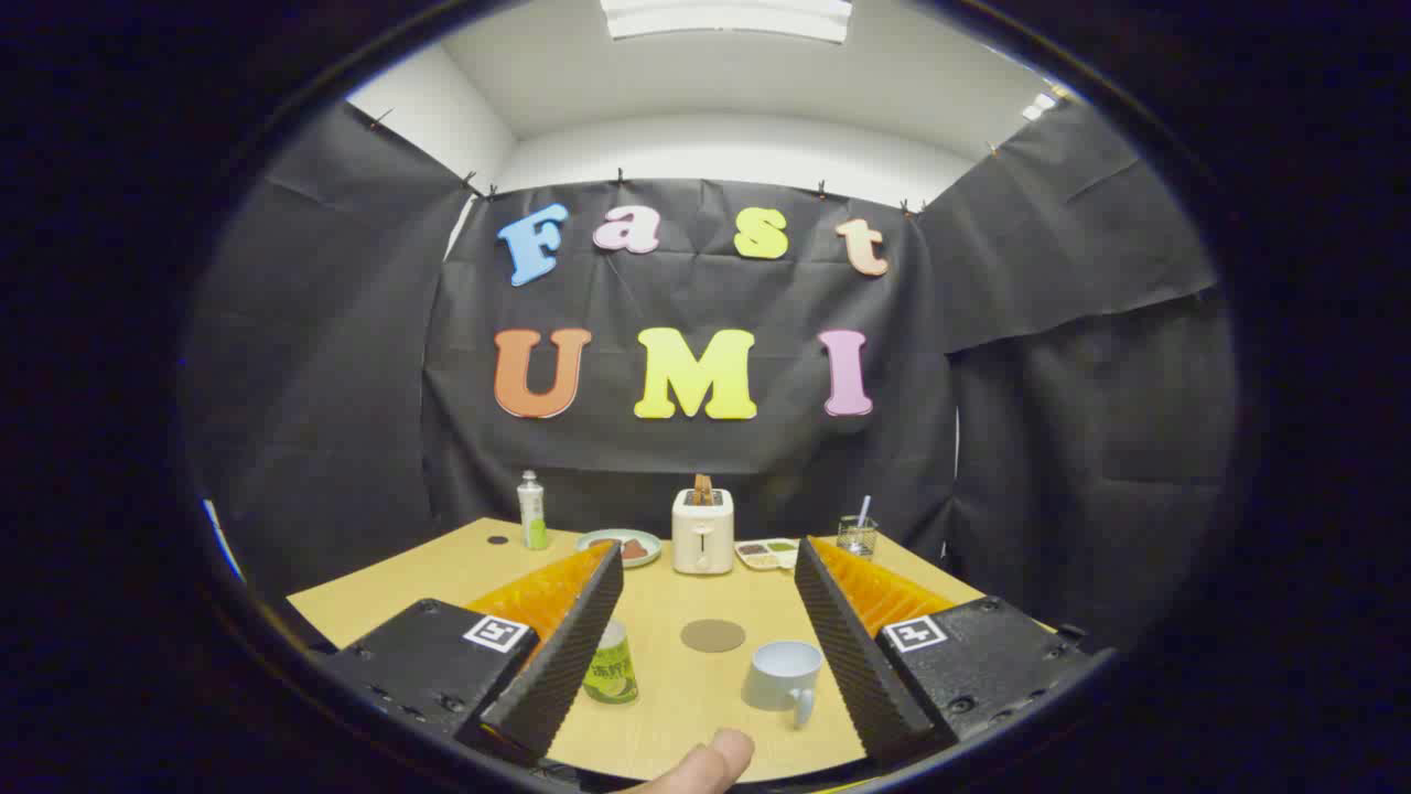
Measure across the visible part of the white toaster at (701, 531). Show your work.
True span: about 11.9 cm
Edges: (672, 531), (732, 531)
Span in the image = 732 - 672 = 60 px
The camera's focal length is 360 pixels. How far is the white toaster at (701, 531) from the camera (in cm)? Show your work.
Distance from the camera = focal length * true span / span in the image = 360 * 11.9 / 60 = 71.4 cm
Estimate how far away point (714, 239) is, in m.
1.086
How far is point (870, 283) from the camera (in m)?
1.105
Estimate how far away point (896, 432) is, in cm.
103.9
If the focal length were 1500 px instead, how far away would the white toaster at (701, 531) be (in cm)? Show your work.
Distance from the camera = focal length * true span / span in the image = 1500 * 11.9 / 60 = 297.5 cm
